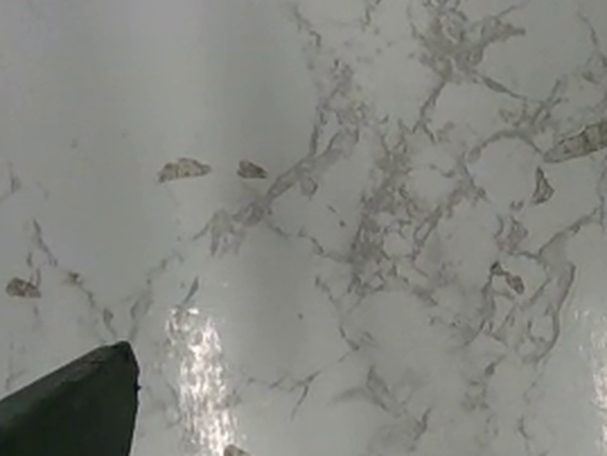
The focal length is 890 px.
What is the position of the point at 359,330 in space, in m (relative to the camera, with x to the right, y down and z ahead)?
(0.018, 0.032, 0.278)

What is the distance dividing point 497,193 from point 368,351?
64mm

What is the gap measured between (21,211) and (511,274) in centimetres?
15.4

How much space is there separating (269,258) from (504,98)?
90 mm

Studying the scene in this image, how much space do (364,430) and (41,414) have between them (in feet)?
0.580

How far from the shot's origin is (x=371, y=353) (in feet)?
0.911

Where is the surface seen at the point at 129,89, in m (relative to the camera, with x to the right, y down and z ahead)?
(-0.053, -0.043, 0.284)

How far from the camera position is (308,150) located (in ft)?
0.921

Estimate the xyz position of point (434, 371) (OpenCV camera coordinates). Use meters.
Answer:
(0.042, 0.045, 0.277)

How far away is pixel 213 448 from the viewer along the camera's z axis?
279mm

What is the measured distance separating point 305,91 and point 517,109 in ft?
0.221

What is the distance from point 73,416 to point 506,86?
0.195 m

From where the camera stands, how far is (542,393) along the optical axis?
274 millimetres

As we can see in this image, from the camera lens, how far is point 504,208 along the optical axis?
277mm

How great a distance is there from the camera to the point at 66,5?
0.286 m

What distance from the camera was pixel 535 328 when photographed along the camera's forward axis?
275 mm

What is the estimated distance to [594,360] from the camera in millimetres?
274

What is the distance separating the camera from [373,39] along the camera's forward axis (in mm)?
281
